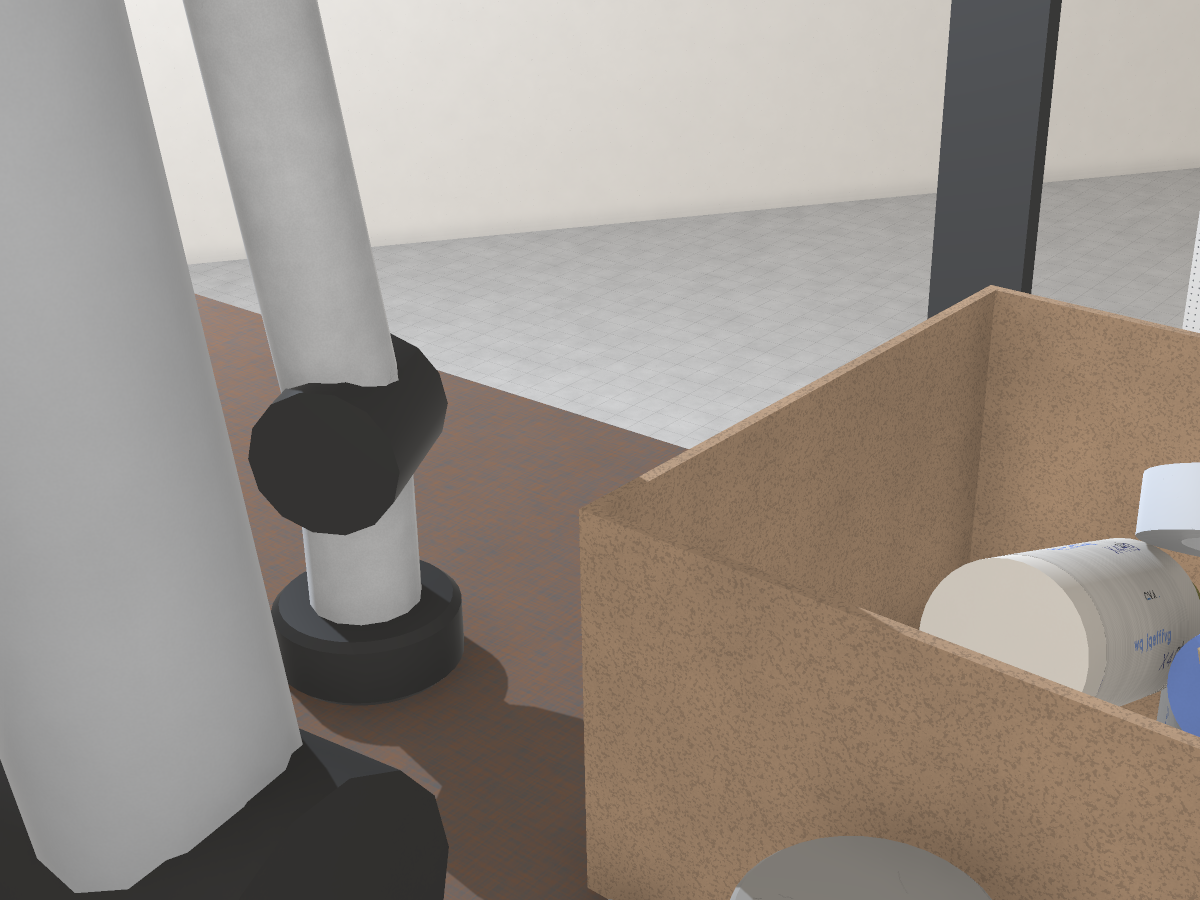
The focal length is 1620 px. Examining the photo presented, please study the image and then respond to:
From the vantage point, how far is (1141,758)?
45.5cm

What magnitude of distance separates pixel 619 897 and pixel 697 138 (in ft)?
9.968

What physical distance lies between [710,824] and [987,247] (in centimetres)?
150.9

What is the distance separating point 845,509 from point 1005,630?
0.169m

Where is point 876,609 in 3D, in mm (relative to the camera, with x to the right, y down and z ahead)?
(131, 75, 768)

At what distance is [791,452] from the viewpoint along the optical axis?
2.189 feet

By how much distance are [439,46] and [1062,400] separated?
2.725 m

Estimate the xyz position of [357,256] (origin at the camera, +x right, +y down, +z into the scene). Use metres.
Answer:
(-0.105, -0.084, 0.702)

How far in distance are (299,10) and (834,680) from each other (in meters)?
0.349

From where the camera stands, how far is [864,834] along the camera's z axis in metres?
0.536

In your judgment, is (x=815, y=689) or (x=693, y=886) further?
(x=693, y=886)

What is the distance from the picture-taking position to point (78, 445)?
0.356 metres

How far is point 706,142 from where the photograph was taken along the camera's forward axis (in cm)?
355.3

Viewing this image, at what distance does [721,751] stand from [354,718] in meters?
0.245

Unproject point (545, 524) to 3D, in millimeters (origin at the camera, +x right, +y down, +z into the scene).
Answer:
(-31, 43, 927)

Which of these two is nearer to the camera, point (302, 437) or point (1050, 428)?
point (302, 437)

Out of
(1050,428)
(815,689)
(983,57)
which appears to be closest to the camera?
(815,689)

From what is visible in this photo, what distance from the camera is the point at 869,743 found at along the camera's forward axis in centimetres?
52.1

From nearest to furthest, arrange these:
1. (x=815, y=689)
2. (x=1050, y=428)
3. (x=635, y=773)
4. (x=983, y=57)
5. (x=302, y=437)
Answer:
(x=815, y=689), (x=635, y=773), (x=302, y=437), (x=1050, y=428), (x=983, y=57)

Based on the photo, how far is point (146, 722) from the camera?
395 millimetres

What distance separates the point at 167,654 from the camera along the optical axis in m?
0.391

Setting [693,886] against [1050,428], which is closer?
[693,886]

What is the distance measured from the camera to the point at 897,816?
0.524 metres
